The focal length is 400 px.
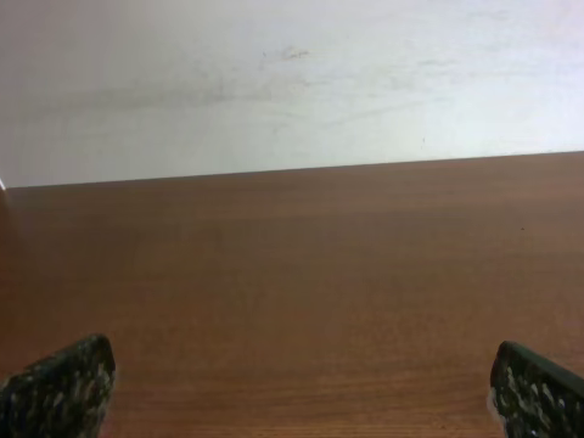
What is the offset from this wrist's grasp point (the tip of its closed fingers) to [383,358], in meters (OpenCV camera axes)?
(0.067, 0.073, 0.203)

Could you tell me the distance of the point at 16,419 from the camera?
6.5 cm

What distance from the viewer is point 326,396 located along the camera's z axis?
0.907 ft

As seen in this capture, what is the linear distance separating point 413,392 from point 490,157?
1.466 ft

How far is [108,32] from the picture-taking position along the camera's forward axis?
550mm

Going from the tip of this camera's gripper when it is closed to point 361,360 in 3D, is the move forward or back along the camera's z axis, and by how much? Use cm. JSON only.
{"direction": "forward", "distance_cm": 20.3}

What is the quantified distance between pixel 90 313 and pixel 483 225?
0.420 m

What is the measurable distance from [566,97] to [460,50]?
174mm

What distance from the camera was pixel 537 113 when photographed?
0.558 m

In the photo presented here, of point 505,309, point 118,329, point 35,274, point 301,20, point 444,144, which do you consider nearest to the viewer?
point 505,309

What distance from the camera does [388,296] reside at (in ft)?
1.166

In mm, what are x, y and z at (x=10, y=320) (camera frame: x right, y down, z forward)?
(-269, 97, 387)

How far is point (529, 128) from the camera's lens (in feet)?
1.866

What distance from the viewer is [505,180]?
521mm

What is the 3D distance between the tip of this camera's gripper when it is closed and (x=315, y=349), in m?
0.229

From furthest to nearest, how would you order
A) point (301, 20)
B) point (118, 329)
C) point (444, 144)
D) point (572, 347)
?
point (444, 144) → point (301, 20) → point (118, 329) → point (572, 347)

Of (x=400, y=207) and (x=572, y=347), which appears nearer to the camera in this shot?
(x=572, y=347)

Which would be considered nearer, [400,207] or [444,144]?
[400,207]

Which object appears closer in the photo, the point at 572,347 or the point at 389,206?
the point at 572,347

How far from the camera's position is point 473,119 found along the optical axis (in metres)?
0.570

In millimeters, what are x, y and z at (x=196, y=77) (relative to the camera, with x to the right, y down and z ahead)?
(-136, -203, 571)

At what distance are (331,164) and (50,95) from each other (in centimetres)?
43.4

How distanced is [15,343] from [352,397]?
300mm

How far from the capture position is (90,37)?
55.5 centimetres

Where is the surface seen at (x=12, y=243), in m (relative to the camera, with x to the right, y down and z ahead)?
(-0.357, 0.032, 0.518)

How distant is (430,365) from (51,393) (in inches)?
10.64

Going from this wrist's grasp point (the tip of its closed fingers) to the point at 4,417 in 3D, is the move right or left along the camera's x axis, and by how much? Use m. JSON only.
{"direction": "left", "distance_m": 0.048}
